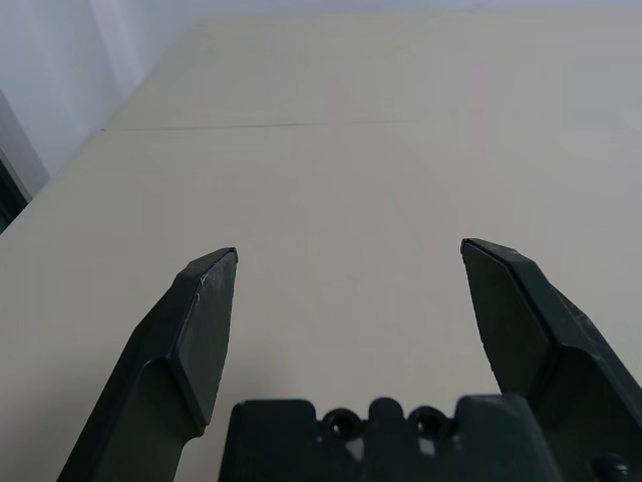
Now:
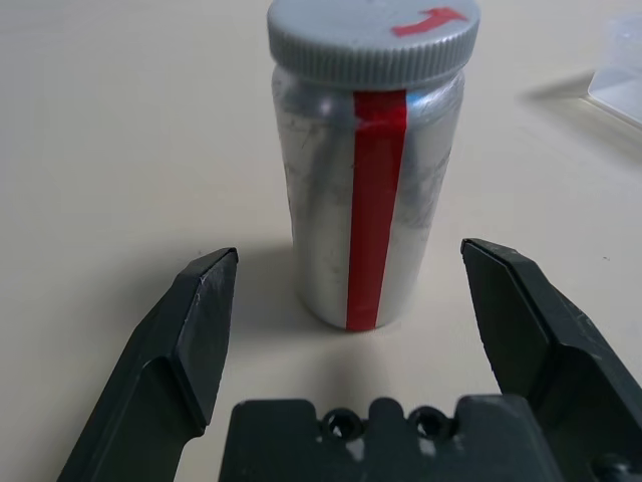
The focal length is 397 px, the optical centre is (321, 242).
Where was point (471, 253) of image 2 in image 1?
on the gripper
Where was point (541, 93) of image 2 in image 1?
out of view
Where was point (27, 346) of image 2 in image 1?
out of view
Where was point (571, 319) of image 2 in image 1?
on the gripper
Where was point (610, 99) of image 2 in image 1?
out of view
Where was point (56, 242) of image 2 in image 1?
hidden
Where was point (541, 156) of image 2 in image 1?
out of view
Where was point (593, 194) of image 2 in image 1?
out of view
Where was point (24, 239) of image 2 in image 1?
hidden
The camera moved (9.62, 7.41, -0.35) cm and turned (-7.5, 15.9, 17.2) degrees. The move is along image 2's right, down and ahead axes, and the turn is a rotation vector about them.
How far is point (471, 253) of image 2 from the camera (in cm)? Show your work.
Match in image 1: it moves with the camera, so can't triangulate
Depth by eye ≈ 11.8 cm
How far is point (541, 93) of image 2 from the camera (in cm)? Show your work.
Match in image 1: out of view, so can't triangulate
Depth by eye ≈ 28.5 cm
